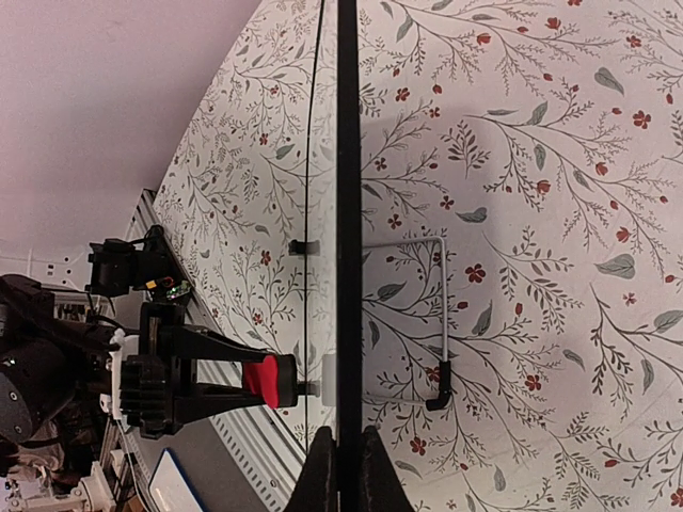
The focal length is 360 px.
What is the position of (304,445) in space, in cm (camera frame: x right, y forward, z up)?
(-4.5, 37.9, -22.0)

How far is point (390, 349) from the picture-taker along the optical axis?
0.333 metres

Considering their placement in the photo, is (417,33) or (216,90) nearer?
(417,33)

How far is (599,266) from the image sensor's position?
0.766 feet

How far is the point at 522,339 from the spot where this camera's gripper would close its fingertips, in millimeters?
223

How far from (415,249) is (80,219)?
720mm

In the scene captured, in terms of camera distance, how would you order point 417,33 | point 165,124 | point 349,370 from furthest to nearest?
point 165,124, point 417,33, point 349,370

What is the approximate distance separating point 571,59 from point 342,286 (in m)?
0.323

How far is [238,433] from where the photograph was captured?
44.6 centimetres

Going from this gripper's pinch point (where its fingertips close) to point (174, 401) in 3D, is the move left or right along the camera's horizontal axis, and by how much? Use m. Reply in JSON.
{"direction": "left", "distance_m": 0.118}

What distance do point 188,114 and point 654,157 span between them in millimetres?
744

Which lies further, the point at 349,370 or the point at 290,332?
the point at 290,332

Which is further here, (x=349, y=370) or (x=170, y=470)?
(x=170, y=470)

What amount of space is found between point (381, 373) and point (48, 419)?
28.6 centimetres

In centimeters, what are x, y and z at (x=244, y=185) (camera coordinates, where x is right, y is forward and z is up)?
(-13.5, 48.2, 9.5)

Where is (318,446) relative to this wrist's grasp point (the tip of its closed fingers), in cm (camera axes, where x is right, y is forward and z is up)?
(-0.7, -1.4, 0.6)

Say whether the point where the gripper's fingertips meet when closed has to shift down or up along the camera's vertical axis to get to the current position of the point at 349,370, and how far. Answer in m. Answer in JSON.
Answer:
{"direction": "up", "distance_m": 0.026}

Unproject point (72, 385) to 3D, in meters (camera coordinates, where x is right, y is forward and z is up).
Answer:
(-0.198, 0.202, -0.096)

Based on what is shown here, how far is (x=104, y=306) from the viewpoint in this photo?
78.9cm

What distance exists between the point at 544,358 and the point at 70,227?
0.868 metres

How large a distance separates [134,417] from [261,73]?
19.52 inches

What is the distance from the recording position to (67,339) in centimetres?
22.6

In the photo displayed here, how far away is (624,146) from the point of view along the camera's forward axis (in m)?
0.224

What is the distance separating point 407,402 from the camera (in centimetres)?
31.6

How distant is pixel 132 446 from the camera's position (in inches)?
26.07

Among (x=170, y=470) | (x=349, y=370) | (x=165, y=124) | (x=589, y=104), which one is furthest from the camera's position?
(x=165, y=124)

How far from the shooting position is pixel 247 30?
0.543 m
